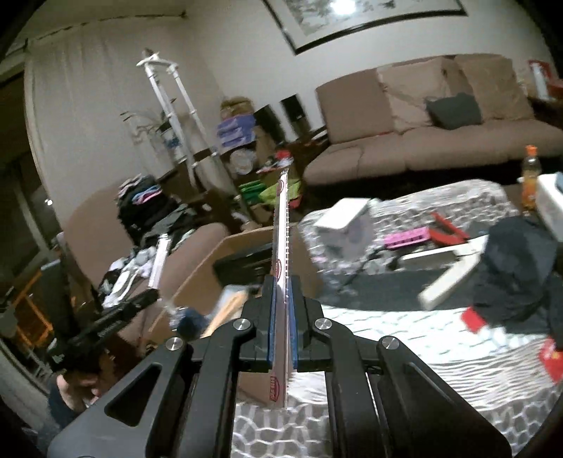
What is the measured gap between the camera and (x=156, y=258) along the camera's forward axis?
0.890 feet

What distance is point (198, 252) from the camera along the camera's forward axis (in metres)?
0.888

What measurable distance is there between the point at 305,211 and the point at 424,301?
1.319 m

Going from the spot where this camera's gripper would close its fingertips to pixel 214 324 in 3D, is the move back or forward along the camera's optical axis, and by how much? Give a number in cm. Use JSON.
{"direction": "forward", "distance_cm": 18.6}

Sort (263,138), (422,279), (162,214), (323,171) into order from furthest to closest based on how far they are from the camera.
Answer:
(263,138)
(323,171)
(162,214)
(422,279)

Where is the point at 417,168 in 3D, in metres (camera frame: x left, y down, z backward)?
(-0.689, -0.290, -0.904)

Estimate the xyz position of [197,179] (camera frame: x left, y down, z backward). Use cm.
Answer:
(50.3, -29.0, -123.7)

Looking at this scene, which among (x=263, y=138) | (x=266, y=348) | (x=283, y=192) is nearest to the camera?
(x=266, y=348)

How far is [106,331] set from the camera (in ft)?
0.479

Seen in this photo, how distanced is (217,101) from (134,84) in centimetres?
90.3

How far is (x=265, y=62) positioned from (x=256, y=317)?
2205 millimetres

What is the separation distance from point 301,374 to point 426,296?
0.232 metres

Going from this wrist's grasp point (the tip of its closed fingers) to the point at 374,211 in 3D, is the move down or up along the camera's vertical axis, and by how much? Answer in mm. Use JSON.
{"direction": "up", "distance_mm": 79}

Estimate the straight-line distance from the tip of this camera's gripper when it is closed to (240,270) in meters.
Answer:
0.299

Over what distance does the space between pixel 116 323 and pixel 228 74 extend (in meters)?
2.386

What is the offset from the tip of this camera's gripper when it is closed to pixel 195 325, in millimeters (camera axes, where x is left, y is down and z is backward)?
(138, 124, -181)

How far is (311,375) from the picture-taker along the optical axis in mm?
279

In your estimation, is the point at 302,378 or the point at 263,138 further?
the point at 263,138

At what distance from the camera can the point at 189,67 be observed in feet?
5.180

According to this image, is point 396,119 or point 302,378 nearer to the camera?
point 302,378

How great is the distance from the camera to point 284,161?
160.8cm

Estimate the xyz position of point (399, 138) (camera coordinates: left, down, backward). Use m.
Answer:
(-0.736, -0.542, -1.119)

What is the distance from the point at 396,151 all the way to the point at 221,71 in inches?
76.07

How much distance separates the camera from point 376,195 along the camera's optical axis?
44.46 inches

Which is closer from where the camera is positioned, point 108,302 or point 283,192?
point 283,192

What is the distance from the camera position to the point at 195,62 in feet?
5.359

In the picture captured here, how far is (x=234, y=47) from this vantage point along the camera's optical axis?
5.256 ft
